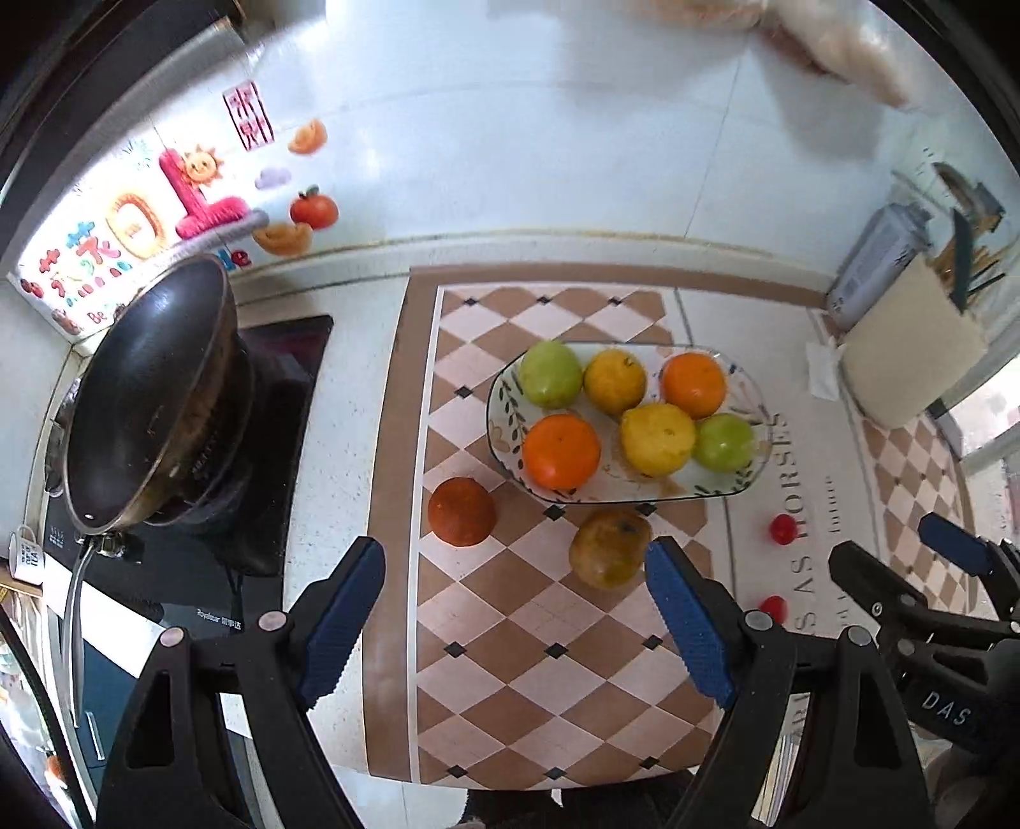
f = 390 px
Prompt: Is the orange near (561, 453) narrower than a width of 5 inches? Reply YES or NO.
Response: YES

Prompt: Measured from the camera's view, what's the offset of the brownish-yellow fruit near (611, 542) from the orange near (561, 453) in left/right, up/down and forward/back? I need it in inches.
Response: 1.3 to the right, 2.5 down, 1.2 back

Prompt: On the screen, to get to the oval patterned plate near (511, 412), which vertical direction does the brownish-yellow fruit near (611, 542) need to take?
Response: up

